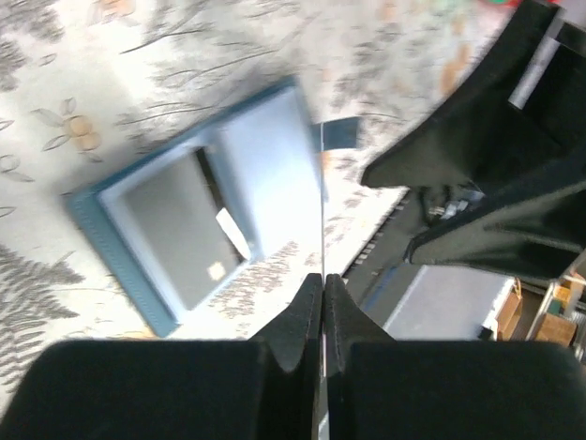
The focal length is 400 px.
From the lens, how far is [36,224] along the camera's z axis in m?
0.190

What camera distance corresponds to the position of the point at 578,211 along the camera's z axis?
0.165 meters

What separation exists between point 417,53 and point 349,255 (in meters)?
0.201

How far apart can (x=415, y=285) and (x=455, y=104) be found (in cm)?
34.1

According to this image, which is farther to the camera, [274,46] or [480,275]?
[480,275]

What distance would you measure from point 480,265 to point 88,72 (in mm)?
197

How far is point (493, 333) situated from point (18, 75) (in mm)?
887

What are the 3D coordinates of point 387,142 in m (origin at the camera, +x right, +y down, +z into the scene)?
(0.090, -0.073, 0.373)

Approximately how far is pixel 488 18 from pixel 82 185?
1.555ft

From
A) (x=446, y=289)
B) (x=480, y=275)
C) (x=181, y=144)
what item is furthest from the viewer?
(x=480, y=275)

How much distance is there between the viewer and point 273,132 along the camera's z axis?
0.254 meters

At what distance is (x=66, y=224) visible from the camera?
0.198m

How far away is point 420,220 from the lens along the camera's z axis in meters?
0.459

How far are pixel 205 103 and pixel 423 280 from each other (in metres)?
0.381

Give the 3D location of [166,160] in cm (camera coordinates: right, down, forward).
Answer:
(-6.4, -3.0, 21.5)

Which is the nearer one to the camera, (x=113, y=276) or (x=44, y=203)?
(x=44, y=203)

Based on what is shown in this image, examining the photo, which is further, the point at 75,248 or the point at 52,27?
the point at 75,248

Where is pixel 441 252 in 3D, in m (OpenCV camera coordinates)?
(0.064, 0.014, 0.168)

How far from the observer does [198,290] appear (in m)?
0.248

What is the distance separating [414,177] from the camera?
0.217m

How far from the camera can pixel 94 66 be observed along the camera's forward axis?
18.9 cm

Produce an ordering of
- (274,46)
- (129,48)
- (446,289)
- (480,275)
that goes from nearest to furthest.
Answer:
(129,48), (274,46), (446,289), (480,275)

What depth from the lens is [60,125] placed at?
18.6 cm
